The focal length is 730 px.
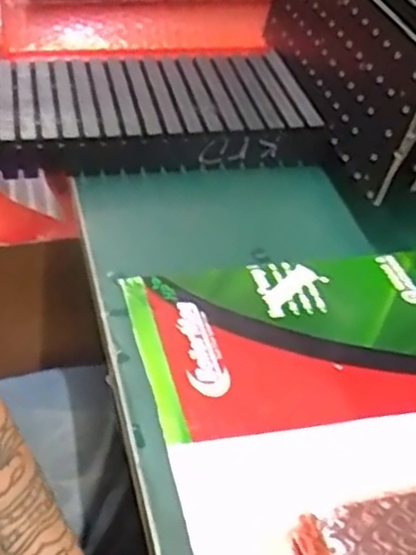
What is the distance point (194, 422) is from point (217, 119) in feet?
0.906

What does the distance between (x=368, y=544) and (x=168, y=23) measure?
0.568 m

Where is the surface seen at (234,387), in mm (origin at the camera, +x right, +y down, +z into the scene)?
(14, 60, 396)

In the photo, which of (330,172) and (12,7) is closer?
(330,172)

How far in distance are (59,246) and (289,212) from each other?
1.074 feet

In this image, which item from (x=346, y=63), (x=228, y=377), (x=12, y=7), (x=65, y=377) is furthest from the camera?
(x=12, y=7)

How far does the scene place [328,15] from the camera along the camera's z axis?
585mm

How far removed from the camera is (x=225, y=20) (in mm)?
753

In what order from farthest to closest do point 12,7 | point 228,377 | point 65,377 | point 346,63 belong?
1. point 12,7
2. point 65,377
3. point 346,63
4. point 228,377

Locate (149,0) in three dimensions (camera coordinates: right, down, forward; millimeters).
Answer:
(-59, -262, 733)

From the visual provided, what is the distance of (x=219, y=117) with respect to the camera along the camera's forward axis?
1.883ft

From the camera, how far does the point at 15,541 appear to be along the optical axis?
38.9 cm

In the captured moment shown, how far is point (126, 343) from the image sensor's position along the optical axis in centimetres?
41.8

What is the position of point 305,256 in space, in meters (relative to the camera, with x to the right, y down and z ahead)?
(0.063, -0.012, 0.497)

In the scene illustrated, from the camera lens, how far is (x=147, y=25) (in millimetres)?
727

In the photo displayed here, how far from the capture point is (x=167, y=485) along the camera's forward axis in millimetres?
338

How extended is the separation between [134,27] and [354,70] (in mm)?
264

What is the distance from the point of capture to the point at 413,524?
0.308 m

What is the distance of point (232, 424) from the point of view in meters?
0.373

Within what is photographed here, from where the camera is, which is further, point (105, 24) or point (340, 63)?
point (105, 24)

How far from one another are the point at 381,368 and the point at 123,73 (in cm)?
34.4

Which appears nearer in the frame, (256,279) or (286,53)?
(256,279)

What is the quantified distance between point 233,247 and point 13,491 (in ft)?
0.735
